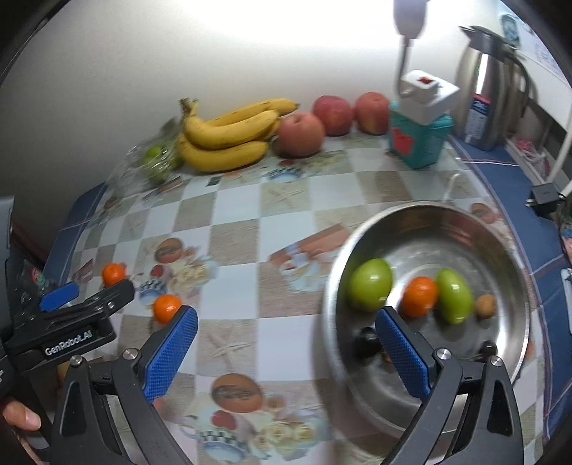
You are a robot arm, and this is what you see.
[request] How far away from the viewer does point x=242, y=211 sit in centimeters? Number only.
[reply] 28.0
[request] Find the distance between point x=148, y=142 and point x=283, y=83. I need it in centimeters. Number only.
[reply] 33.2
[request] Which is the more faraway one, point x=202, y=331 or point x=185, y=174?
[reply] point x=185, y=174
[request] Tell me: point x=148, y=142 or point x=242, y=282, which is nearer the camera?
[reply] point x=242, y=282
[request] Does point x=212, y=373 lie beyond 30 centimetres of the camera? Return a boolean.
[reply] False
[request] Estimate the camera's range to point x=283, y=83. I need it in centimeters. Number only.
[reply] 33.6
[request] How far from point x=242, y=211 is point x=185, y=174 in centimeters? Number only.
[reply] 18.1
